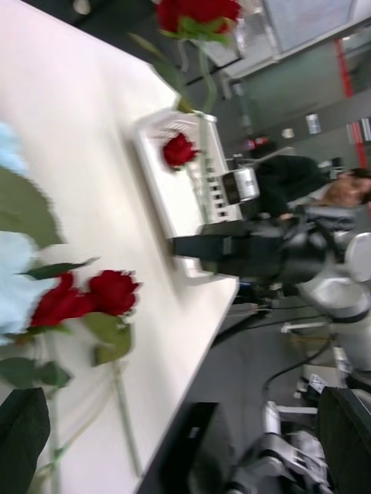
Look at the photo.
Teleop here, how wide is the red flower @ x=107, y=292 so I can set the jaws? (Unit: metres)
The red flower @ x=107, y=292 is approximately 0.07 metres in width.
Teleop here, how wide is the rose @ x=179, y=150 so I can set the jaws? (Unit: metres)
The rose @ x=179, y=150 is approximately 0.08 metres in width.
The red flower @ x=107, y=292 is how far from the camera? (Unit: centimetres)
The red flower @ x=107, y=292 is at a depth of 41 centimetres.
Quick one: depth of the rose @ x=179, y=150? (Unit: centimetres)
Looking through the camera, the rose @ x=179, y=150 is about 70 centimetres away.
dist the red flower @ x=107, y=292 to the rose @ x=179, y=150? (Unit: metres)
Between the red flower @ x=107, y=292 and the rose @ x=179, y=150, the distance is 0.41 metres.
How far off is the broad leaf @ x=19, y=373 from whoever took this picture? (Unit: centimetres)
The broad leaf @ x=19, y=373 sits 30 centimetres from the camera.
